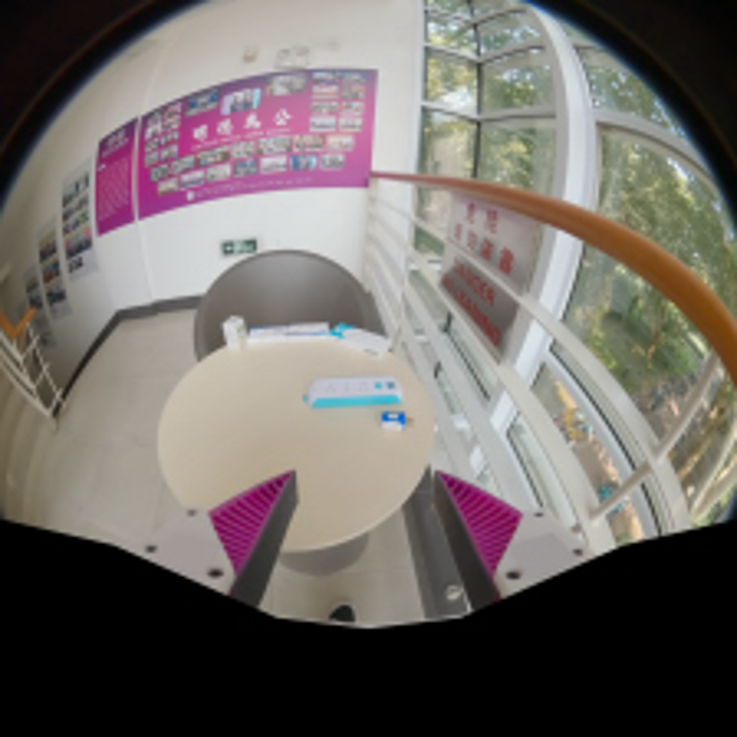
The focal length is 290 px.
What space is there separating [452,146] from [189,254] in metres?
2.568

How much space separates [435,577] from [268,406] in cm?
86.2

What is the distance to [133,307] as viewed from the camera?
222.8 centimetres

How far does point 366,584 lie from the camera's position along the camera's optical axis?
0.905 m

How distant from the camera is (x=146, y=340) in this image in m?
2.017

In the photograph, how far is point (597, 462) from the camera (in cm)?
112.2

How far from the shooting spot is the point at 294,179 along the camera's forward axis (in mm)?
1883

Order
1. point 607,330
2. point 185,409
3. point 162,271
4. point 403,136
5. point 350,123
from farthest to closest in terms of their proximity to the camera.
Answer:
point 162,271 → point 403,136 → point 350,123 → point 607,330 → point 185,409

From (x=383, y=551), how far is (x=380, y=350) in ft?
2.845

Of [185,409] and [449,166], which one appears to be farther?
[449,166]

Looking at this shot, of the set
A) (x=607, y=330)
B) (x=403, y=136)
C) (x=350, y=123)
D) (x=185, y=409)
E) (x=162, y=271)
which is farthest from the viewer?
(x=162, y=271)

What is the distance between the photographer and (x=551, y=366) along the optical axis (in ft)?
4.873

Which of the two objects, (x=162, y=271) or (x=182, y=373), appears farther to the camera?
(x=162, y=271)

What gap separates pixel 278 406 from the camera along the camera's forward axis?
573 mm

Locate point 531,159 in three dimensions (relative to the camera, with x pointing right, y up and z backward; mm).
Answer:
(1147, 1469, -1357)

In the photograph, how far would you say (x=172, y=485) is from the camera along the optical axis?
1.303 feet

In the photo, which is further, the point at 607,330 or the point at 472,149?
the point at 472,149

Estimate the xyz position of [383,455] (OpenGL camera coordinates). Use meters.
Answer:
(0.025, -0.157, -0.497)

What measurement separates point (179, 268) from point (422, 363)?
244.4cm

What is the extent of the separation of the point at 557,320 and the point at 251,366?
0.661m

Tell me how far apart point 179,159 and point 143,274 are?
1206mm

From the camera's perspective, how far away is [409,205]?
2.150 m

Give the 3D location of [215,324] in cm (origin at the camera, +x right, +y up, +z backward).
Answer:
(-67.8, 19.2, -113.6)
